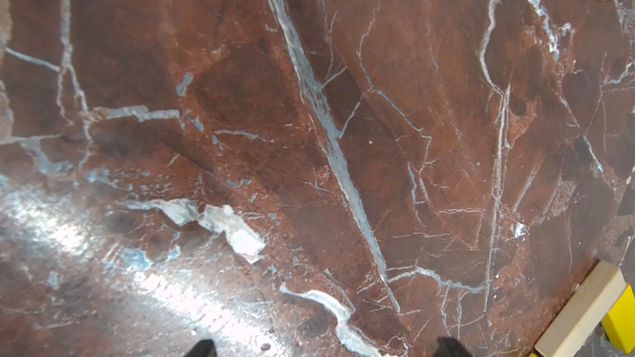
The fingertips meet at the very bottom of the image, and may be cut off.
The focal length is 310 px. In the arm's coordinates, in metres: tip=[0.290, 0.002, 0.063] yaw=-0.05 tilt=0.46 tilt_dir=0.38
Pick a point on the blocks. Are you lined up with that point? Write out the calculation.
Blocks: at (578, 316)
Going straight down, the gripper lands at: (280, 265)
Gap right in the image ≈ 0.236 m
Gap up in the image ≈ -0.093 m
Image right, in the arm's axes = (cos(yaw), sin(yaw)) = (cos(-0.05), sin(-0.05)) = (0.999, -0.050)
Image up, in the arm's axes = (-sin(yaw), cos(yaw)) = (0.050, 0.999)
Move = gap right × image right + gap up × image up = 0.236 × (0.999, -0.050) + (-0.093) × (0.050, 0.999) = (0.231, -0.105) m
Target = tip + move = (0.290, 0.002) + (0.231, -0.105) = (0.521, -0.103) m
Distance to move = √(0.231² + (-0.105)²) = 0.254 m
Lined up (within 0.02 m)? 0.254 ≥ 0.02, so no
